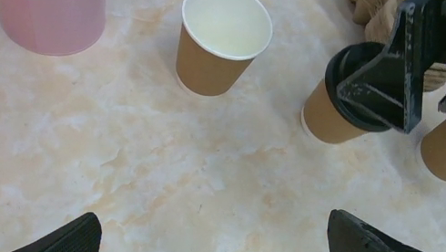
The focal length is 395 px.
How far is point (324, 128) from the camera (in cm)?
42.3
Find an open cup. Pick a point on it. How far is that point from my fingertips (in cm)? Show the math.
Where the fingertips would meet: at (214, 220), depth ~ 14.9 cm
Open cup: at (223, 36), depth ~ 41.6 cm
Ahead = object depth - fingertip depth = 41.6 - 14.9 = 26.7 cm
Right of the fingertips ~ 1.0 cm
Down from the fingertips ~ -15.9 cm
Distance = sqrt(ahead**2 + right**2 + down**2) = sqrt(26.7**2 + 1.0**2 + (-15.9)**2) = 31.1 cm
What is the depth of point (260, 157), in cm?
42.5
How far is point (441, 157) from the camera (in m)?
0.45
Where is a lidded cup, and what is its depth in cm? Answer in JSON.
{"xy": [331, 114], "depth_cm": 39.2}
